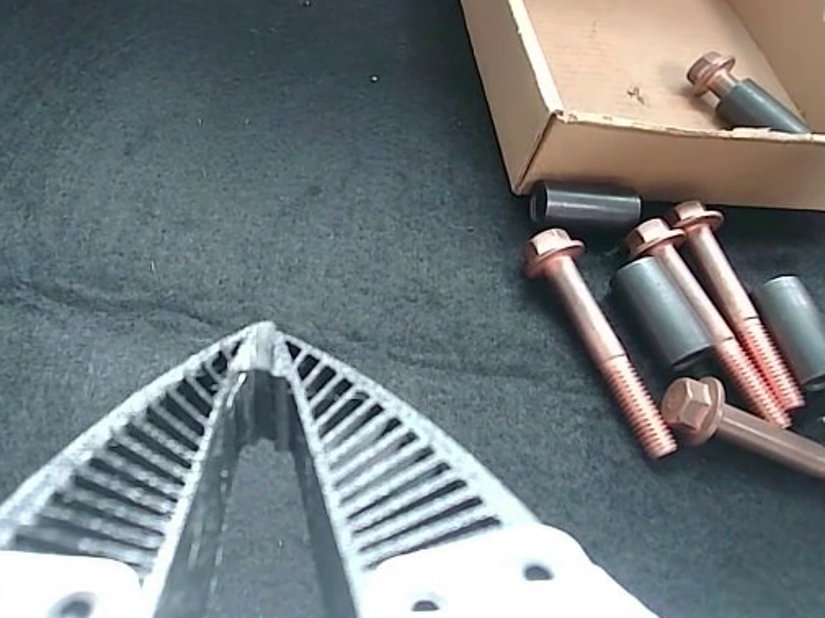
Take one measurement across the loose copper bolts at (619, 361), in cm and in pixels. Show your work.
Real span: about 7.0 cm
Endpoints: (538, 236), (676, 448)
Span in pixels = sqrt((676 - 538)^2 + (448 - 236)^2) = 253 px
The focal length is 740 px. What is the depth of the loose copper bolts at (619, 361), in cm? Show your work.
Depth = focal length * real span / span in pixels = 740 * 7.0 / 253 = 20.5 cm
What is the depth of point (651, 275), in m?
0.231
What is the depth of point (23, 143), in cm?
24.6
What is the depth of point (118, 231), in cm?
23.0
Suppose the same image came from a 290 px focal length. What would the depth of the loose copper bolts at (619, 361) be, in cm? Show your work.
Depth = focal length * real span / span in pixels = 290 * 7.0 / 253 = 8.0 cm
